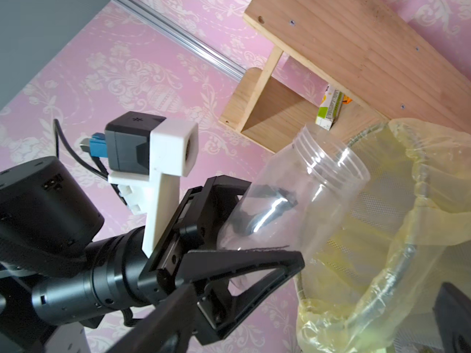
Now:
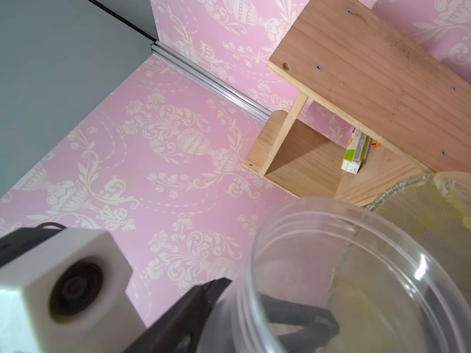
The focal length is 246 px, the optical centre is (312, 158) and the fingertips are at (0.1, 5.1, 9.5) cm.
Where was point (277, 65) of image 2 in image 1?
[252, 18]
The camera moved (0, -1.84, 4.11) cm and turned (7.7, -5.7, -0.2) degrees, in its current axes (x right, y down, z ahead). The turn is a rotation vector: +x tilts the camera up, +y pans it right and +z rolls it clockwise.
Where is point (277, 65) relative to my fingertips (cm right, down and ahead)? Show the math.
In image 1: (252, 18)
Lens distortion: small
With the camera's turn undone = (252, 18) rotated by (-7.7, 5.7, 0.2) degrees = (281, 61)
Shift in x = 281 − 277 = 4 px, too small to triangulate
Depth ≈ 30.7 cm
Right of the camera ≈ -4.4 cm
Down from the camera ≈ -10.9 cm
Offset = (right, down, depth) − fingertips = (-4.4, -10.9, 30.7) − (0.1, 5.1, 9.5) = (-4.5, -16.0, 21.2) cm
Would closing now pinch that exact spot? no
